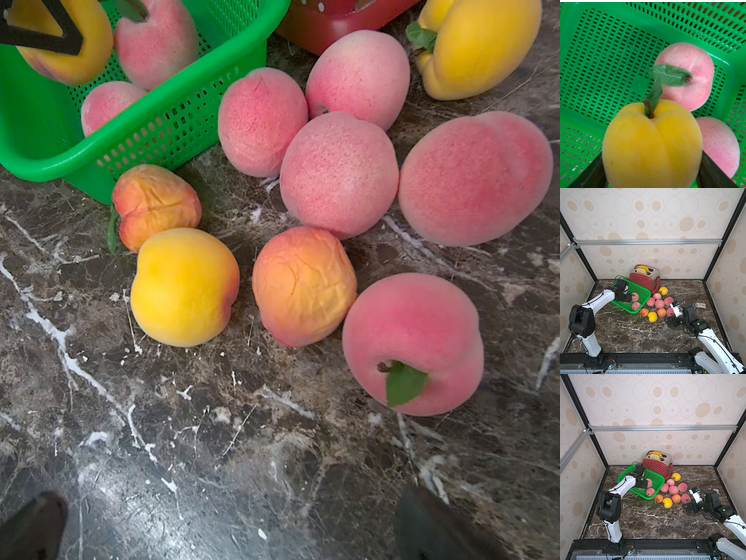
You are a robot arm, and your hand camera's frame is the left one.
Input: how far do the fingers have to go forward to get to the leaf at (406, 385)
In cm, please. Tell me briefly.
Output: Close to 8.0 centimetres.
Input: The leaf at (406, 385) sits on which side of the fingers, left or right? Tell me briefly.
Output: Right, as far as I can tell.
